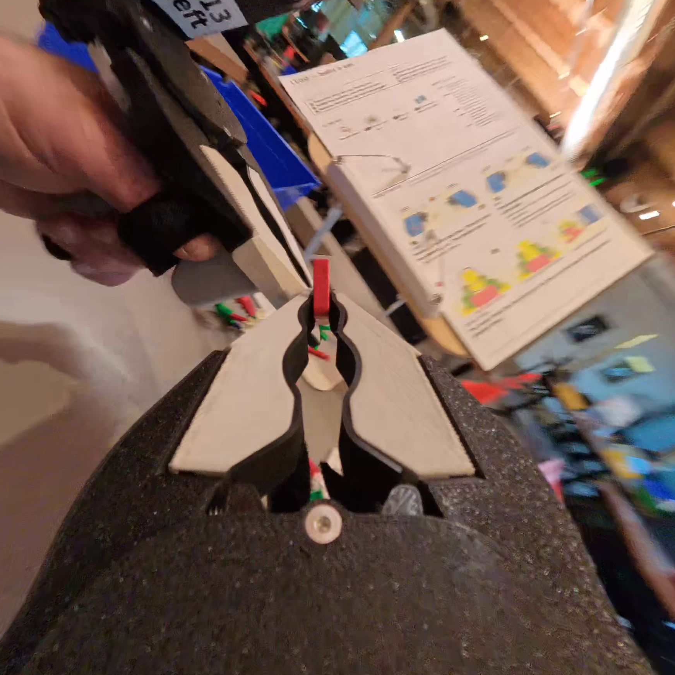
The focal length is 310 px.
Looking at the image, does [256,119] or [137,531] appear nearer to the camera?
[137,531]

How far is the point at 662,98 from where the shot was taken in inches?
125.80

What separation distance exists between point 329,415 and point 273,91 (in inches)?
94.81

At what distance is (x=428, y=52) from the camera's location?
1.431 feet

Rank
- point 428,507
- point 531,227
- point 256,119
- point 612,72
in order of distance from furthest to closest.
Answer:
point 612,72 > point 256,119 > point 531,227 > point 428,507

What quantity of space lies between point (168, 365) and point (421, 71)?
501 mm

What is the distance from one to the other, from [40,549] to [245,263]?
182 mm

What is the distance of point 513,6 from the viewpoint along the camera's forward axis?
4.380m

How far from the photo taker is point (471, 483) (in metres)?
0.064

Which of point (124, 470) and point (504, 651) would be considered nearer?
point (504, 651)

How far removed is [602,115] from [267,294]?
5.463 meters

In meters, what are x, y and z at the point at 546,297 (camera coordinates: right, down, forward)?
(0.233, -0.046, 0.359)

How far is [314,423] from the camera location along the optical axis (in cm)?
35.7

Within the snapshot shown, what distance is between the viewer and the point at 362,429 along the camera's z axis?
0.240ft

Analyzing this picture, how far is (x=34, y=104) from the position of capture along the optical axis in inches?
4.15

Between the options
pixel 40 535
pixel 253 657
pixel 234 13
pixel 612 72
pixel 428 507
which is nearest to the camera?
pixel 253 657

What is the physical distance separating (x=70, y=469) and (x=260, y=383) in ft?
0.598

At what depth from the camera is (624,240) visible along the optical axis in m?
0.398

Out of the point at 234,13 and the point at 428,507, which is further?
the point at 234,13

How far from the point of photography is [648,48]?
2817 millimetres

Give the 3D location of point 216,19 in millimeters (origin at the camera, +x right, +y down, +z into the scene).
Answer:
(-56, -146, 134)

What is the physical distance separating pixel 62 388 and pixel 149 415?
7.31 inches

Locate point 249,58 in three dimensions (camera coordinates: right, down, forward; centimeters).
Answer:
(-60.2, -189.1, 199.6)
